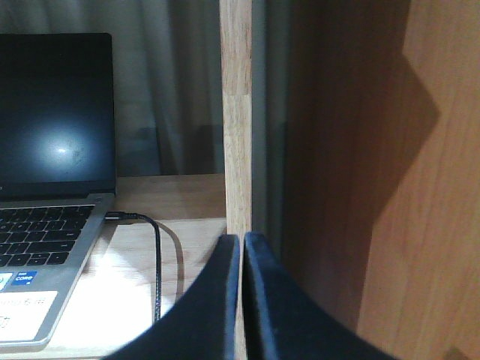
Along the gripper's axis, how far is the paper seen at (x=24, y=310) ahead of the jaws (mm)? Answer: 158 millimetres.
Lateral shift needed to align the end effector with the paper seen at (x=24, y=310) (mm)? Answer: 182 millimetres to the left.
